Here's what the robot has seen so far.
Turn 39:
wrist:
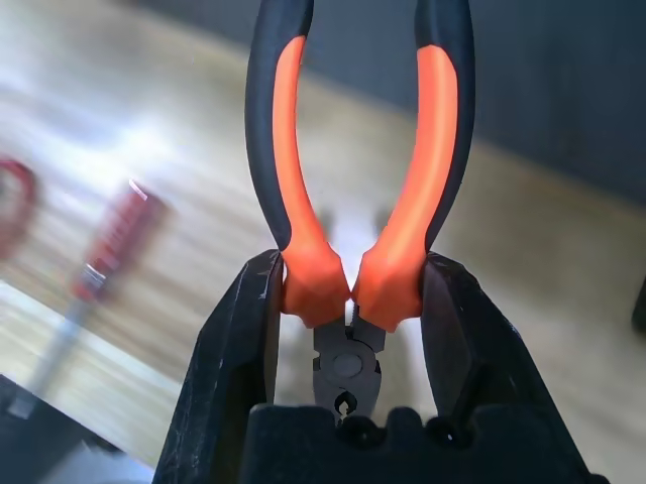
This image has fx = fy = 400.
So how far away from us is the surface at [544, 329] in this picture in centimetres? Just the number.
25.6
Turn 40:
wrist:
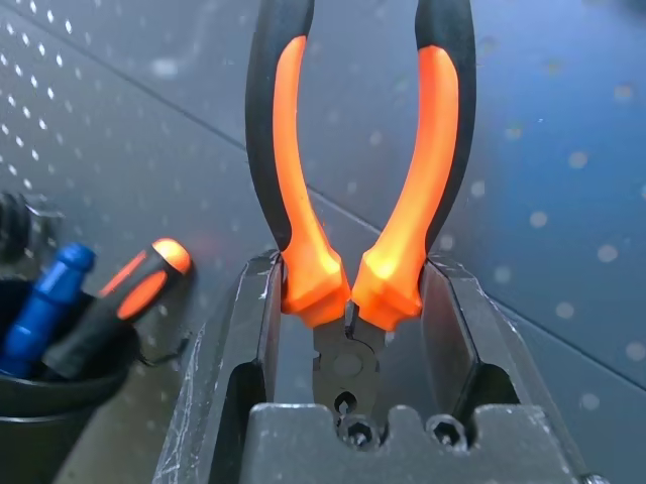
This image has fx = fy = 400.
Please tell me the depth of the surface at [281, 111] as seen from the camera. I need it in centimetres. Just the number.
11.0
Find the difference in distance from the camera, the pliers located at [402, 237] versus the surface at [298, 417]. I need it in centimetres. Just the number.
5.6
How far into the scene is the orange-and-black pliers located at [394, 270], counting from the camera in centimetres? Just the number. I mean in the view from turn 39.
11.4
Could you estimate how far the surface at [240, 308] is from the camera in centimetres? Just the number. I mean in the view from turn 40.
10.4
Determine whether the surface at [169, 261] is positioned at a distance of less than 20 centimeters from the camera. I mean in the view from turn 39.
Nope
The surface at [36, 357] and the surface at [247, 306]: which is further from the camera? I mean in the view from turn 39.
surface at [36, 357]
